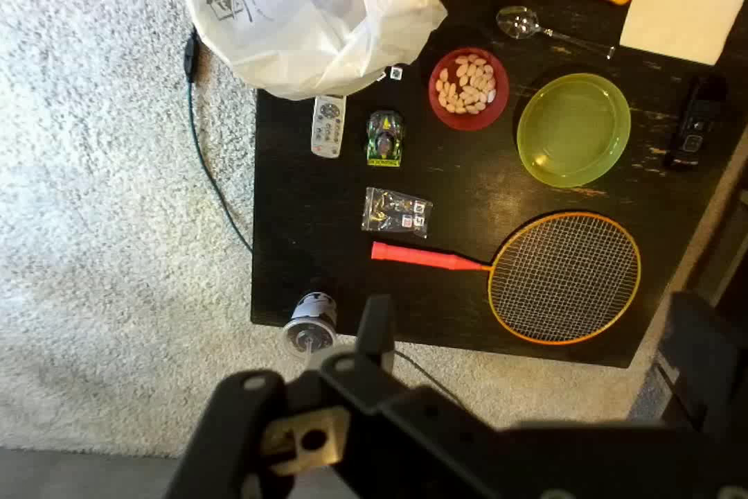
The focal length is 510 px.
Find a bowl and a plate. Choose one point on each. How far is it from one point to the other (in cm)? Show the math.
Bowl: pixel (467, 122), depth ~ 82.0 cm
Plate: pixel (572, 139), depth ~ 84.6 cm
Gap across the image ~ 17.7 cm
Depth gap = 84.6 - 82.0 = 2.6 cm
Straight-line distance = sqrt(gap across the image**2 + depth gap**2) = sqrt(17.7**2 + 2.6**2) = 17.9 cm
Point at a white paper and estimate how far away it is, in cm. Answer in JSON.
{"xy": [677, 28], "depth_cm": 76.7}
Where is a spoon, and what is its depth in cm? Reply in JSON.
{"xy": [519, 23], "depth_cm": 75.2}
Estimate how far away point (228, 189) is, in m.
1.070
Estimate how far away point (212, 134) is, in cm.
101.1
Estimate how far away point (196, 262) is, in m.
1.158
